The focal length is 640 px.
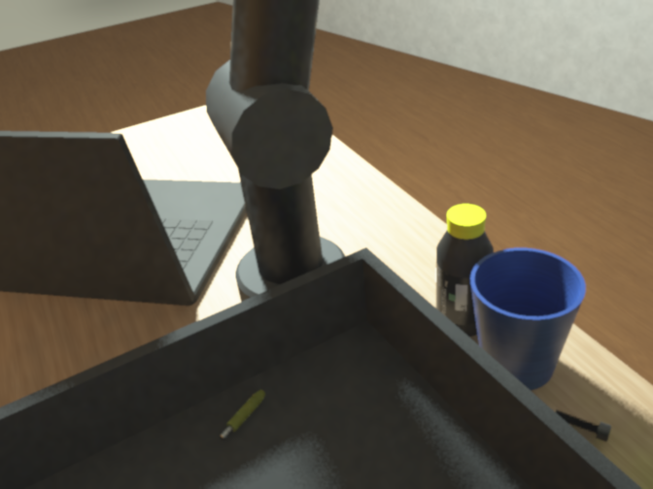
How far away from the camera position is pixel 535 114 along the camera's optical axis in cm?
272.2

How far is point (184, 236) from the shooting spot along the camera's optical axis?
69.6cm

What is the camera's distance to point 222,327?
0.492 m

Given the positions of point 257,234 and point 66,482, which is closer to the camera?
point 66,482

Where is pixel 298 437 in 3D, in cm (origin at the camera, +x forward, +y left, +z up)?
(48.2, 2.1, -14.6)

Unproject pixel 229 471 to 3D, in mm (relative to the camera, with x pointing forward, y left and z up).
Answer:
(464, 70, -165)

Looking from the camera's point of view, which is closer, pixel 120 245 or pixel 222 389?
pixel 222 389

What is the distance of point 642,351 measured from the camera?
161.3 centimetres

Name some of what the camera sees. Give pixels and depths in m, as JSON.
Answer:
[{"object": "bolt", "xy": [576, 421], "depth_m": 0.461}, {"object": "bottle", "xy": [460, 264], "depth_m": 0.507}, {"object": "cup", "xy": [526, 295], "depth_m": 0.518}, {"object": "plug", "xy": [243, 413], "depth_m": 0.495}]

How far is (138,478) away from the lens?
1.532ft

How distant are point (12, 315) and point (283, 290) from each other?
0.305 metres

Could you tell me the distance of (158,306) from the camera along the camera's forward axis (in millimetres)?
626

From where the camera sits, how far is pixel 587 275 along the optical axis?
1.868 metres

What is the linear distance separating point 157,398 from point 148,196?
16.1 centimetres

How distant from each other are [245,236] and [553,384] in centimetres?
36.0

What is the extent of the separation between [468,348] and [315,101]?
211mm

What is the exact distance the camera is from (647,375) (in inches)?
61.03

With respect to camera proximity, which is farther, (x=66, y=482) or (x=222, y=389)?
(x=222, y=389)
